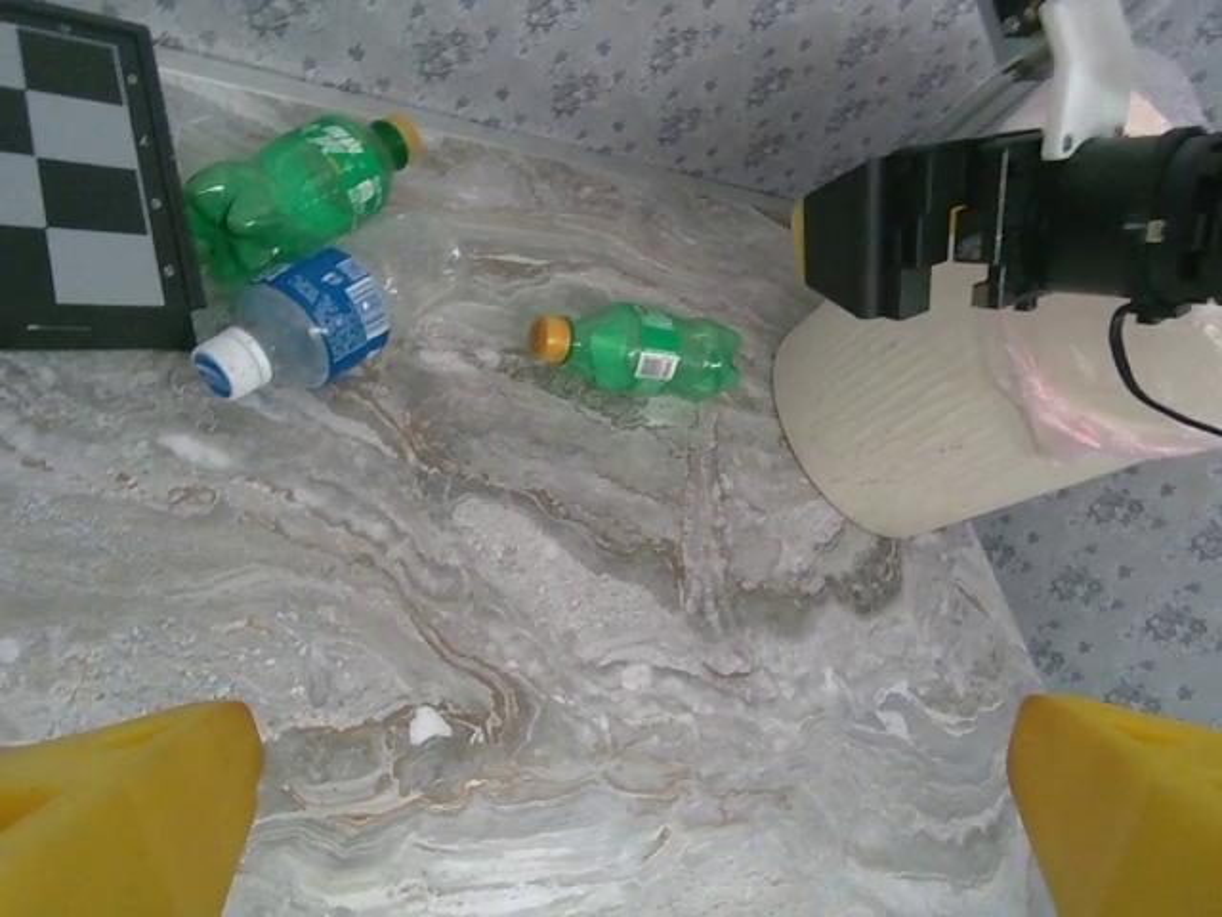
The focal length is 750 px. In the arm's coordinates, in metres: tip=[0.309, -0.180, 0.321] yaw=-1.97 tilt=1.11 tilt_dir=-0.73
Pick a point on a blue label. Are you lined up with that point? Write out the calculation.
Blue label: at (352, 310)
Going straight down, the gripper lands at: (234, 869)
Gap right in the image ≈ -0.020 m, ignoring height (the point only appears right of the landing spot because of the viewpoint)
Gap up in the image ≈ 0.248 m
Image right, in the arm's axes = (cos(yaw), sin(yaw)) = (cos(-1.97), sin(-1.97)) = (-0.389, -0.921)
Image up, in the arm's axes = (-sin(yaw), cos(yaw)) = (0.921, -0.389)
Move = gap right × image right + gap up × image up = -0.020 × (-0.389, -0.921) + 0.248 × (0.921, -0.389) = (0.236, -0.078) m
Target = tip + move = (0.309, -0.180) + (0.236, -0.078) = (0.545, -0.258) m
Distance to move = √(0.236² + (-0.078)²) = 0.249 m
Lined up (within 0.02 m)? 0.249 ≥ 0.02, so no
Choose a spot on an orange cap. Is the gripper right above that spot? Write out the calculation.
Orange cap: at (552, 341)
Going straight down, the gripper lands at: (234, 869)
Gap right in the image ≈ 0.103 m
Gap up in the image ≈ 0.299 m
Image right, in the arm's axes = (cos(yaw), sin(yaw)) = (cos(-1.97), sin(-1.97)) = (-0.389, -0.921)
Image up, in the arm's axes = (-sin(yaw), cos(yaw)) = (0.921, -0.389)
Move = gap right × image right + gap up × image up = 0.103 × (-0.389, -0.921) + 0.299 × (0.921, -0.389) = (0.235, -0.211) m
Target = tip + move = (0.309, -0.180) + (0.235, -0.211) = (0.544, -0.391) m
Distance to move = √(0.235² + (-0.211)²) = 0.316 m
Lined up (within 0.02 m)? 0.316 ≥ 0.02, so no
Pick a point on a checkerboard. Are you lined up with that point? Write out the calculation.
Checkerboard: at (77, 182)
Going straight down, the gripper lands at: (234, 869)
Gap right in the image ≈ -0.152 m
Gap up in the image ≈ 0.277 m
Image right, in the arm's axes = (cos(yaw), sin(yaw)) = (cos(-1.97), sin(-1.97)) = (-0.389, -0.921)
Image up, in the arm's axes = (-sin(yaw), cos(yaw)) = (0.921, -0.389)
Move = gap right × image right + gap up × image up = -0.152 × (-0.389, -0.921) + 0.277 × (0.921, -0.389) = (0.314, 0.032) m
Target = tip + move = (0.309, -0.180) + (0.314, 0.032) = (0.623, -0.148) m
Distance to move = √(0.314² + 0.032²) = 0.316 m
Lined up (within 0.02 m)? 0.316 ≥ 0.02, so no
